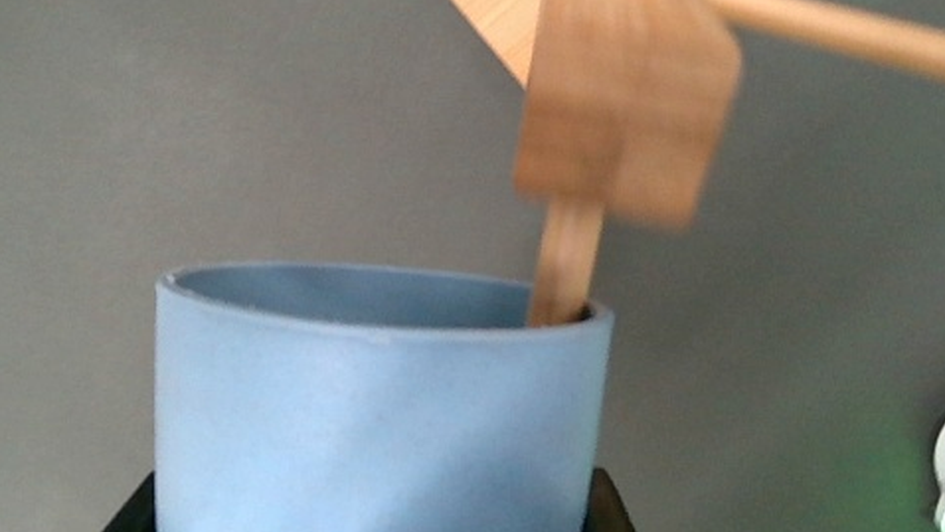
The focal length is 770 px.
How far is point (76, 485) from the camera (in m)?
0.69
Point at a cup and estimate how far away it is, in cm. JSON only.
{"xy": [378, 445], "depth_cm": 10.1}
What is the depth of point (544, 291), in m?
0.14
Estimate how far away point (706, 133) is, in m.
0.11
